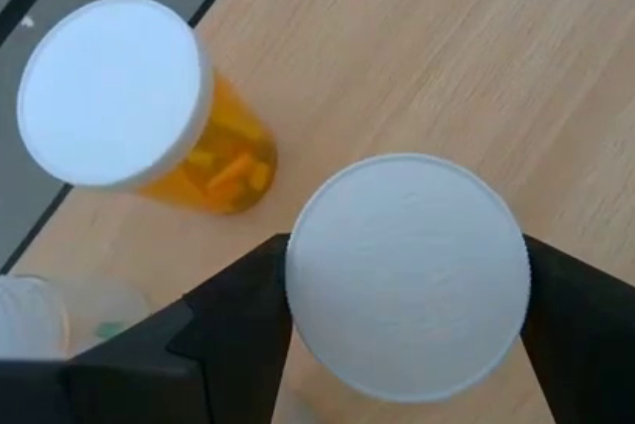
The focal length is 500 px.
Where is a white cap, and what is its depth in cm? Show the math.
Position in the image: (114, 101)
Opposite edges: (19, 92), (211, 92)
Apparent span = 211 − 19 = 192 px
Actual span ≈ 4.3 cm
Depth = focal length × actual span / apparent span = 500 × 4.3 / 192 = 11.2 cm
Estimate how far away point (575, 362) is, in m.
0.080
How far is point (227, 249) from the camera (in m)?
0.163
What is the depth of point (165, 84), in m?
0.105
